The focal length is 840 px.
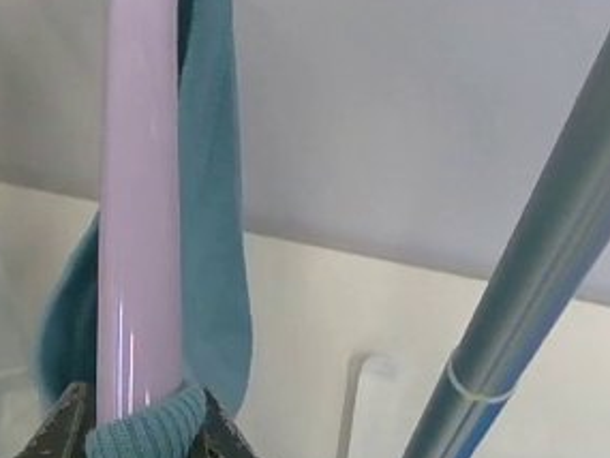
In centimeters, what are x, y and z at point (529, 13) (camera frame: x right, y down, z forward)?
(13.1, -12.8, 53.8)

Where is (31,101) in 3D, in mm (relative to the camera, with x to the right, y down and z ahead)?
(-218, -102, 653)

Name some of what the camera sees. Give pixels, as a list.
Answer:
- lavender hanger (142,153)

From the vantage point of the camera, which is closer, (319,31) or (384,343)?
(319,31)

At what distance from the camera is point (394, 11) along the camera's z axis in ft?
1.802

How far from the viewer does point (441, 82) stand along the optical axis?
58.8 cm

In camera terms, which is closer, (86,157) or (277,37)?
(277,37)

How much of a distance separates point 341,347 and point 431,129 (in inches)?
7.26

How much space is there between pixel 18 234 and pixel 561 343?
1.508 feet

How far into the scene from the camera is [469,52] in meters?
0.566

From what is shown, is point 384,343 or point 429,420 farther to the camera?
point 384,343

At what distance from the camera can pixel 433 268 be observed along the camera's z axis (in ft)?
2.438

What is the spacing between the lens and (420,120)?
618 mm

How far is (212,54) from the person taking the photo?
171mm

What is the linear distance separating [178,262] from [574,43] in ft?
1.577

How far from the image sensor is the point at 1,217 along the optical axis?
701 mm

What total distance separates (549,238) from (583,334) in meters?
0.555

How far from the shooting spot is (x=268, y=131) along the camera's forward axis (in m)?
0.645
